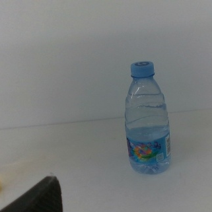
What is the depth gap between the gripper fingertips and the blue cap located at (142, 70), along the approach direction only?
11.4 in
